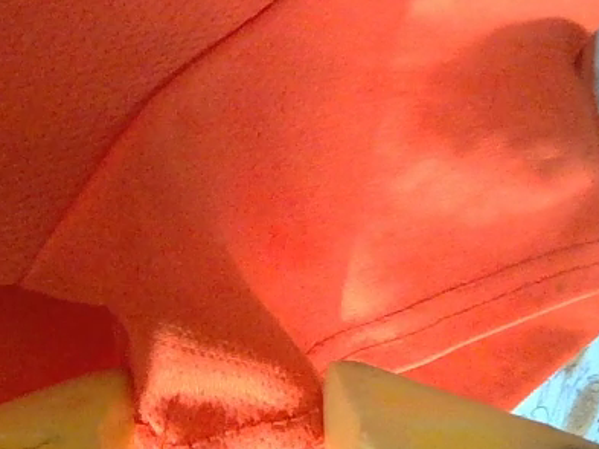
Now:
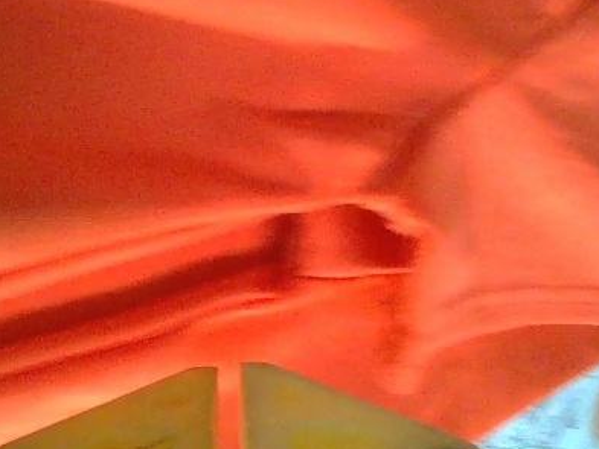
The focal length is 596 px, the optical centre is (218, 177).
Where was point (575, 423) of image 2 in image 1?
out of view
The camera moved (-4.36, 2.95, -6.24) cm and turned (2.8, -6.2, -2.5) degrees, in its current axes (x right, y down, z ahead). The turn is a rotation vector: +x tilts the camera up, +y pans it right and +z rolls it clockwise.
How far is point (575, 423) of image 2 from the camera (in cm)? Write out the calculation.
In image 1: out of view, so can't triangulate
Depth ~ 25.7 cm
